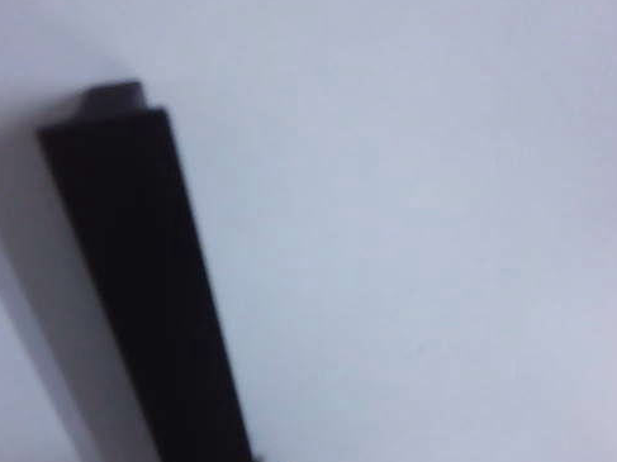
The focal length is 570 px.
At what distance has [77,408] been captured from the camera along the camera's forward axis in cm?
9.9

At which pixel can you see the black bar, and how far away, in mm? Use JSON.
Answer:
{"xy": [145, 322], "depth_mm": 81}

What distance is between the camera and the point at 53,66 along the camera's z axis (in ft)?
0.25

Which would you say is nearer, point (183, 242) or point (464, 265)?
point (183, 242)

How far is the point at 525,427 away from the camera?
12.7 centimetres

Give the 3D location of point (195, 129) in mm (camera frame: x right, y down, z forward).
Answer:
(-16, -15, 83)

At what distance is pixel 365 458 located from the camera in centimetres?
12.1

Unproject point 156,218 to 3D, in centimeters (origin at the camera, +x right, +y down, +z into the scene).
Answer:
(-2.0, -0.2, 7.5)

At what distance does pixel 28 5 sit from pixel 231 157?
32 millimetres

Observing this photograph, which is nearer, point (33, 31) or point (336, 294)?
point (33, 31)

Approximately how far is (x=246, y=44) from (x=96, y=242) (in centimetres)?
3.3

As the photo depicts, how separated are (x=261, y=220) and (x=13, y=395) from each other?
0.05 m

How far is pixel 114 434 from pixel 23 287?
34 mm

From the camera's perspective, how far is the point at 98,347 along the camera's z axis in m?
0.09

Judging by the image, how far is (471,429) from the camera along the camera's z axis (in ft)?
0.41

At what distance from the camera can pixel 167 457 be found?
8.8cm

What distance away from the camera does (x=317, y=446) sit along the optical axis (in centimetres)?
11.6
